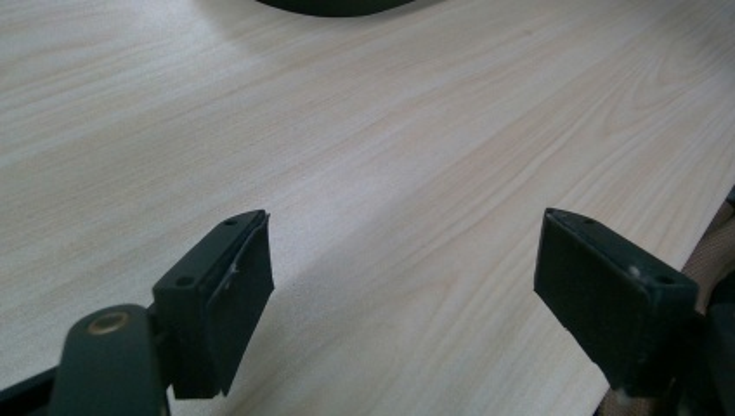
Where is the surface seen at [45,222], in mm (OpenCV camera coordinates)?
(-106, 5, 123)

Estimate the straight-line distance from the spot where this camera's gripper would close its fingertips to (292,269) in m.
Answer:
0.047

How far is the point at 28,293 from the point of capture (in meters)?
0.113

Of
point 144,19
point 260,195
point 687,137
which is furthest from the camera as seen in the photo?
point 687,137

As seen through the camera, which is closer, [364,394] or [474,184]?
[364,394]

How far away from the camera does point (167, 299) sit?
0.064 meters

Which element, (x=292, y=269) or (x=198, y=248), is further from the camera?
(x=292, y=269)

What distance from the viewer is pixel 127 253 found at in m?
0.125

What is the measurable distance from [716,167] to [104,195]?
0.317 metres

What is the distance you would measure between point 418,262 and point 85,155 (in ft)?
0.429

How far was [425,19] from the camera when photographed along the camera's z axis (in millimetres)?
220

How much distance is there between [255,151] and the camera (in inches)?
6.07

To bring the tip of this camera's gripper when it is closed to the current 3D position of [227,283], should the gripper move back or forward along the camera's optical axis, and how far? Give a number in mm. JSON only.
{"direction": "back", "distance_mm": 40}

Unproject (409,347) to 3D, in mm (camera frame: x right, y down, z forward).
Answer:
(16, 50, 133)

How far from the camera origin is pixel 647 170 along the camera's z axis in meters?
0.206

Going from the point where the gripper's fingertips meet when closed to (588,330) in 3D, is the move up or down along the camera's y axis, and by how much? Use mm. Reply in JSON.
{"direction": "down", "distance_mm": 20}

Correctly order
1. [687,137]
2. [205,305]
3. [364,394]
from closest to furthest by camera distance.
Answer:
[205,305], [364,394], [687,137]

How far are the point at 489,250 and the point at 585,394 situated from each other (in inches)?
2.49

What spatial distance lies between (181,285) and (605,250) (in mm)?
82

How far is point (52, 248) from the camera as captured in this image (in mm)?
120

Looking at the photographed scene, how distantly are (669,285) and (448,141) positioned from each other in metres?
0.127

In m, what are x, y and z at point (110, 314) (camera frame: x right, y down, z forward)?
(-0.044, 0.019, 0.064)

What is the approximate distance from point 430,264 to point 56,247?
0.426ft

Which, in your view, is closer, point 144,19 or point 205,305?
point 205,305

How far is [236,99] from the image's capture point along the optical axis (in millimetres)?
163

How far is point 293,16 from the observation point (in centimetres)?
19.5

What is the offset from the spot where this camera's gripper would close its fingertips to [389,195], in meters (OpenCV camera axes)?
(-0.001, -0.012, 0.047)
